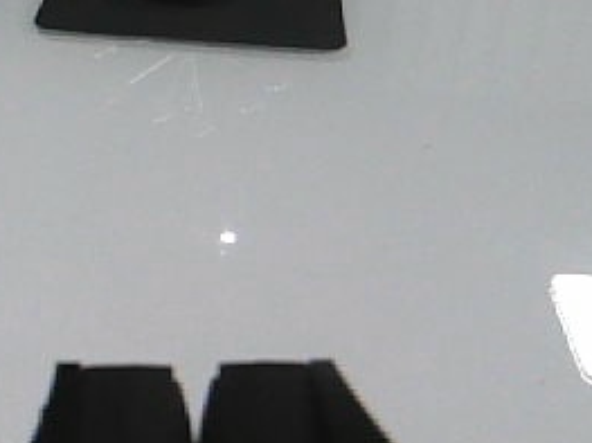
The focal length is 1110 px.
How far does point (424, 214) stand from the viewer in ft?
1.480

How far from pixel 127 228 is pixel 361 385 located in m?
0.113

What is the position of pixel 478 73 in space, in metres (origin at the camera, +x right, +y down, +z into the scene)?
(0.091, -0.075, 0.565)

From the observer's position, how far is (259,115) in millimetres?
506

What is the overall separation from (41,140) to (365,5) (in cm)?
23.2

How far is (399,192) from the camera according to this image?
0.464 m

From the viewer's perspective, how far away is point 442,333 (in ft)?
1.284

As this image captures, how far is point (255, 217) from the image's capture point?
437 mm

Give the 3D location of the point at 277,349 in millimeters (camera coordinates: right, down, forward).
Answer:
(-6, 43, 376)

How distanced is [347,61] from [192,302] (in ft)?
0.698

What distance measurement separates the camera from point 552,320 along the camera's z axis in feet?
1.330

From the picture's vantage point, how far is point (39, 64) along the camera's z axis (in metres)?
0.526

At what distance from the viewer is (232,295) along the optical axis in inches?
15.57

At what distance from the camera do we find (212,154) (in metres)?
0.473

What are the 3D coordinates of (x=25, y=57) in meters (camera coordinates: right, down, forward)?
(-0.132, -0.081, 0.531)

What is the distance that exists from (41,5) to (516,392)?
33.6 centimetres
